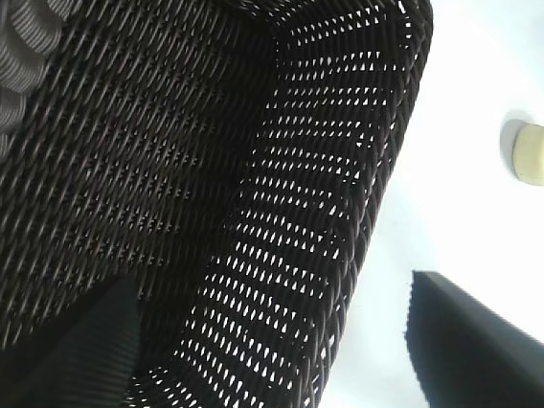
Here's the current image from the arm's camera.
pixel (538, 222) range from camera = 46.9 cm
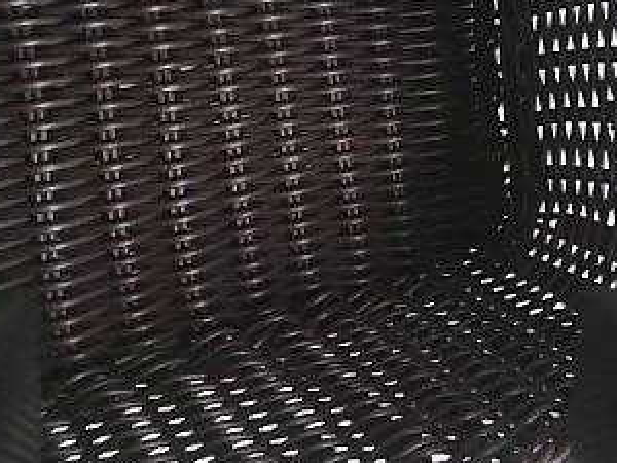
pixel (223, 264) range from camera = 31.3 cm
